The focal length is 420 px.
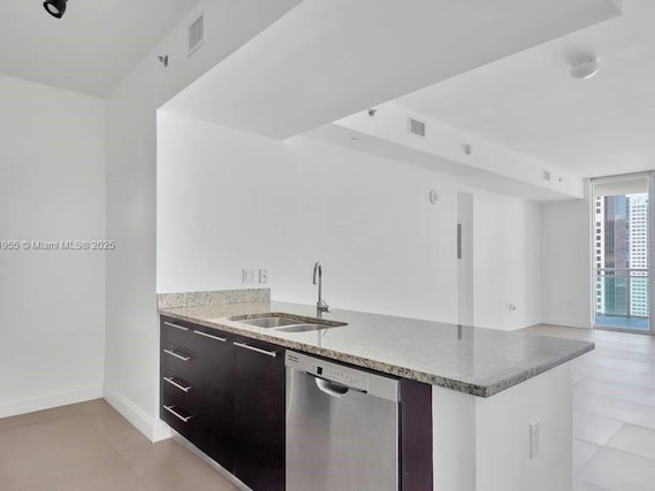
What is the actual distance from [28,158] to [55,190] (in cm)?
30

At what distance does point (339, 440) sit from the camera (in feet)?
5.11

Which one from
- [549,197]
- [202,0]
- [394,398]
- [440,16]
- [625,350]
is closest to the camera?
[394,398]

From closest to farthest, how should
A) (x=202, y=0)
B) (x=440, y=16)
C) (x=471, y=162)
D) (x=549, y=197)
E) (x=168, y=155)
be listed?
(x=440, y=16) → (x=202, y=0) → (x=168, y=155) → (x=471, y=162) → (x=549, y=197)

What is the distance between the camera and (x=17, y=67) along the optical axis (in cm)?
316

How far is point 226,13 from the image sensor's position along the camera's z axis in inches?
82.8

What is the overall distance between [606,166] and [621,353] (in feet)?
9.25

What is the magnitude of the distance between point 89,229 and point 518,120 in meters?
4.15

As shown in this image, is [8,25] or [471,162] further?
[471,162]

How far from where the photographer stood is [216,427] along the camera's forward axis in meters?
2.26

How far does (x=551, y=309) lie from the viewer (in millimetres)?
7912

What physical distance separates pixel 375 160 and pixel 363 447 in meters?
3.42

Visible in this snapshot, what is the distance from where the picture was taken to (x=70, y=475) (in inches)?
94.4

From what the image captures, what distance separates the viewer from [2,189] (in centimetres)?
328

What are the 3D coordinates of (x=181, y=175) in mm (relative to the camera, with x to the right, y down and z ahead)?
(-1010, -486, 2945)

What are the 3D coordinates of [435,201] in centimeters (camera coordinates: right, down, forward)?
(133, -54, 517)

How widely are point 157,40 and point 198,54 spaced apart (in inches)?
26.9

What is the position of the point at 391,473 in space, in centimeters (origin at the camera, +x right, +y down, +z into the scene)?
(21, 73, 135)

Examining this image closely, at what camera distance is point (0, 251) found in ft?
10.7

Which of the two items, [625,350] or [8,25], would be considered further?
[625,350]

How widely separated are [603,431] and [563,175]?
4826 millimetres

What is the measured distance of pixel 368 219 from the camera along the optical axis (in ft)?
14.4
